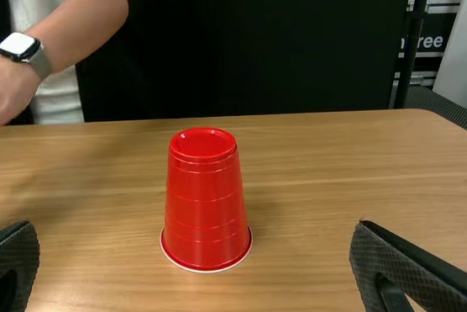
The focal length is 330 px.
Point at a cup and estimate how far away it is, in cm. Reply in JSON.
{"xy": [207, 238], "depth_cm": 29.9}
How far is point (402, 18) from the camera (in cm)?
87.3
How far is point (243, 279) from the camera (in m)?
0.297
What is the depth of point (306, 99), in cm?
92.6
